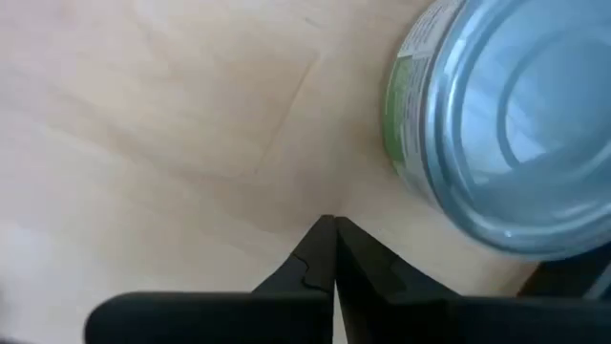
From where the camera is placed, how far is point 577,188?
0.09 meters

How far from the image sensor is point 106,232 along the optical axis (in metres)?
0.10

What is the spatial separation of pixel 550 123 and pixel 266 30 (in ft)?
0.29

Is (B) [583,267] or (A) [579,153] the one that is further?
(B) [583,267]

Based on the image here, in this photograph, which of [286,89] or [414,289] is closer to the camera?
[414,289]

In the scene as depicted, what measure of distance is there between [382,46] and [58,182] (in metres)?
0.12

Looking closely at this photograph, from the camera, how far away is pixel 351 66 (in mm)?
103

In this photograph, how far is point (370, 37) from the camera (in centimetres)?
10.2

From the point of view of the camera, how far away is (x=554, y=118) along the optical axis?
3.54 inches

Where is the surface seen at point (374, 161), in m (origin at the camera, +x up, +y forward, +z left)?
(0.004, 0.113, -0.025)

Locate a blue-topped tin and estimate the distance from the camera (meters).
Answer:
(496,125), 0.087 meters

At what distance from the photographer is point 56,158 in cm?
9.6

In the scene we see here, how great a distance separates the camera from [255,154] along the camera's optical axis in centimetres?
10.6

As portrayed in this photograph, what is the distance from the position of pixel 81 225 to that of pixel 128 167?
2.6cm

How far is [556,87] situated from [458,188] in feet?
0.13

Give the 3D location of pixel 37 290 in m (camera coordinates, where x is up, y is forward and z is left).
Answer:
(-0.041, 0.108, 0.095)

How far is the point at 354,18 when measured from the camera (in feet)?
0.33

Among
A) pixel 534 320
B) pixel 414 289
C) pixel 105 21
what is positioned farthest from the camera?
pixel 105 21
